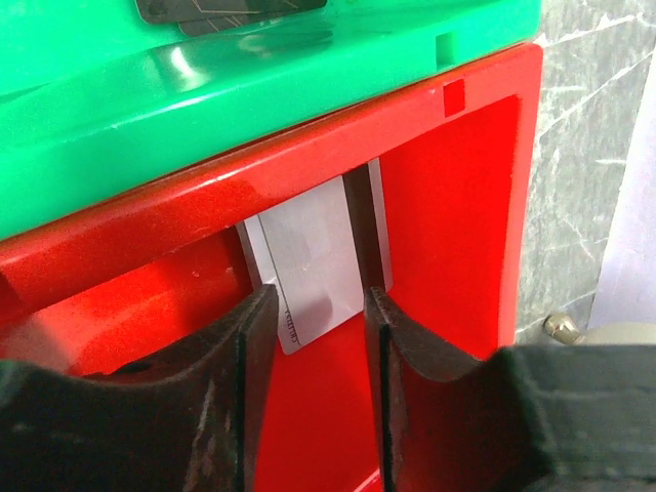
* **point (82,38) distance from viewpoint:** 10.7 cm
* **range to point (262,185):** 6.8 cm
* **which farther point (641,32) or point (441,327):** Point (641,32)
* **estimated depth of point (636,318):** 44.3 cm
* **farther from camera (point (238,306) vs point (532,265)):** Point (532,265)
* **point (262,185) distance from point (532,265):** 31.1 cm
